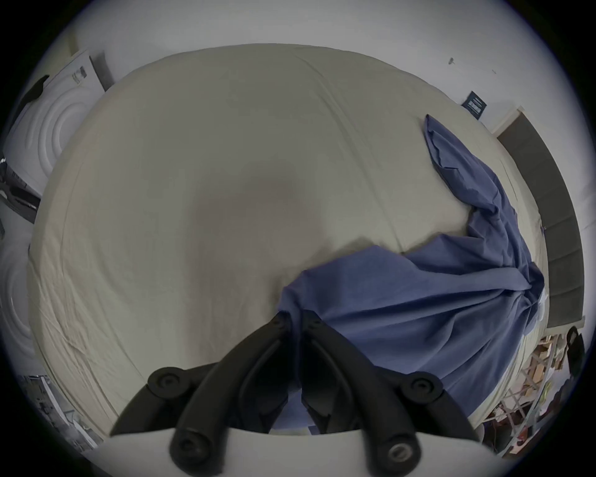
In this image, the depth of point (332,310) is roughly 0.125 meters.
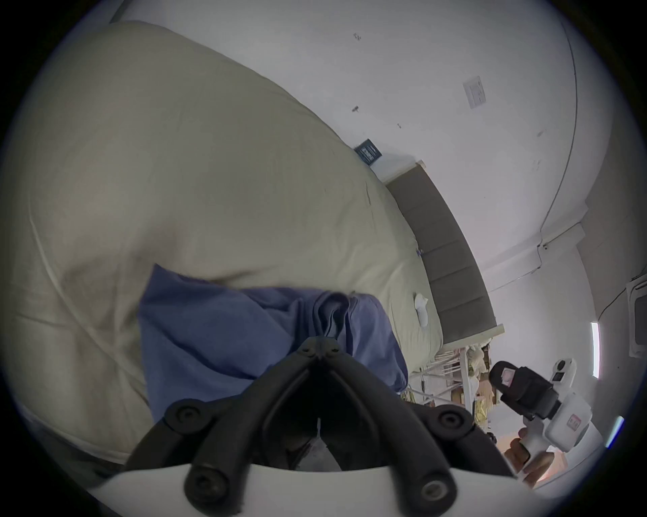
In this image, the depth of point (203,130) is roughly 0.225 meters.
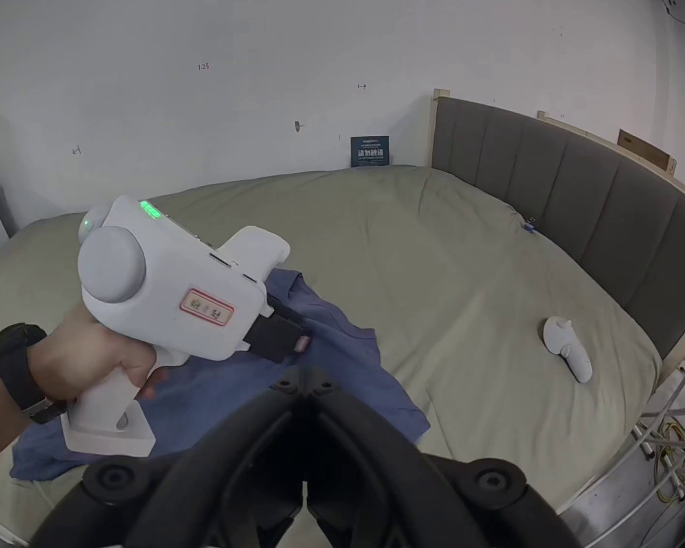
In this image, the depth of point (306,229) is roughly 0.654 meters.
